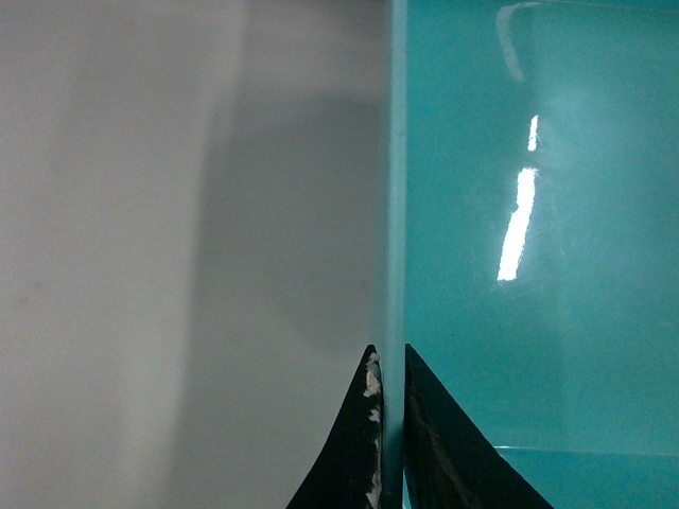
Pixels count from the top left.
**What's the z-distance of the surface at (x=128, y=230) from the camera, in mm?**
245

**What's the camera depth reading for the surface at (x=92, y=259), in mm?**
238

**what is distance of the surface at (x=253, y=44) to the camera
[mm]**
294

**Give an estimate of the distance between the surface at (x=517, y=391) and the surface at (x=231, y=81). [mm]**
252

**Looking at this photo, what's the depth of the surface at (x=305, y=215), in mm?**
260

